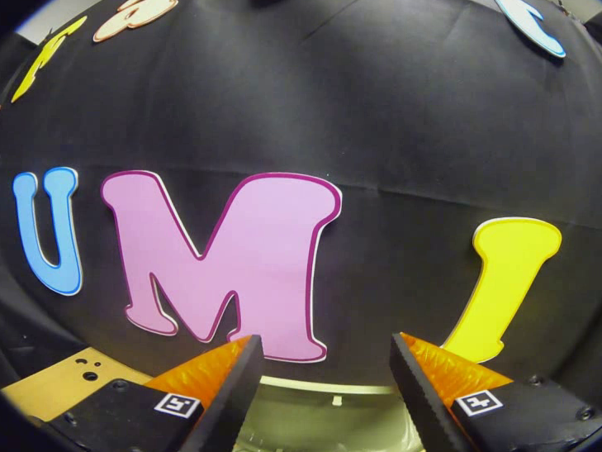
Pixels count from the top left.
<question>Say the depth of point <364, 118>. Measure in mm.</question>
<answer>266 millimeters</answer>
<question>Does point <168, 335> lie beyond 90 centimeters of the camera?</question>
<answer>no</answer>
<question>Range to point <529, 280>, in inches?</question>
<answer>10.6 inches</answer>
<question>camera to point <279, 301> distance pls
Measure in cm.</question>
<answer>32.6 centimeters</answer>
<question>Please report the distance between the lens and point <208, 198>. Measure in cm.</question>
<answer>30.8 centimeters</answer>
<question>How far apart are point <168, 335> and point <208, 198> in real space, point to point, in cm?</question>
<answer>28.5 centimeters</answer>
